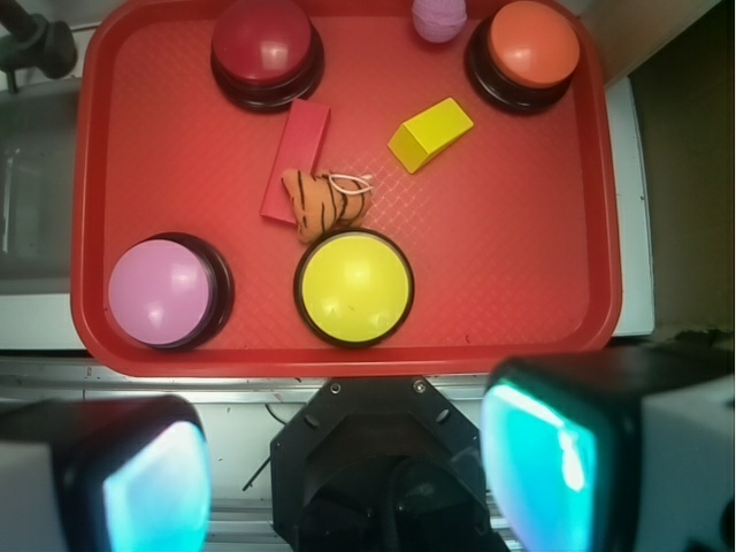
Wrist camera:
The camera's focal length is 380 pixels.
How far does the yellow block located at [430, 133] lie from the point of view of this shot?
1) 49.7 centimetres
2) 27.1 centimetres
2) 27.1 centimetres
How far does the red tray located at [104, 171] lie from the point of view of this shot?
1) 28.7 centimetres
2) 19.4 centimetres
1) 28.7 centimetres
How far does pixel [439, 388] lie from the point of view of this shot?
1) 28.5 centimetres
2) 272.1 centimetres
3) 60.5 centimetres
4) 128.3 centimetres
1) 28.5 centimetres
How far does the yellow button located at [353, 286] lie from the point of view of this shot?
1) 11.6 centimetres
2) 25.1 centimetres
2) 25.1 centimetres
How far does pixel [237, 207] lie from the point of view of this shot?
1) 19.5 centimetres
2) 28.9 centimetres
2) 28.9 centimetres
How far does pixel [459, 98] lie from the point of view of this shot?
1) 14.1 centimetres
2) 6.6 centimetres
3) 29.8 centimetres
3) 29.8 centimetres
